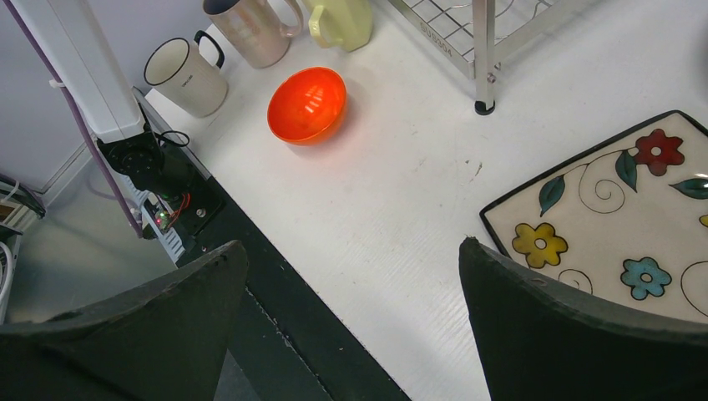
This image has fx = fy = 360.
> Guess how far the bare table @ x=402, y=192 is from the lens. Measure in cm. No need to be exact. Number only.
43
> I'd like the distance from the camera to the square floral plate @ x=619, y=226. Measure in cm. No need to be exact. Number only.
33
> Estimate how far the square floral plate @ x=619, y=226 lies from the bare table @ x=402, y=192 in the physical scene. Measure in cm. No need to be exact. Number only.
21
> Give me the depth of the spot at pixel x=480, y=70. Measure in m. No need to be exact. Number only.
0.36
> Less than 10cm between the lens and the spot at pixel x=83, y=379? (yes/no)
yes
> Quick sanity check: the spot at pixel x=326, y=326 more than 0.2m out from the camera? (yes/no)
yes
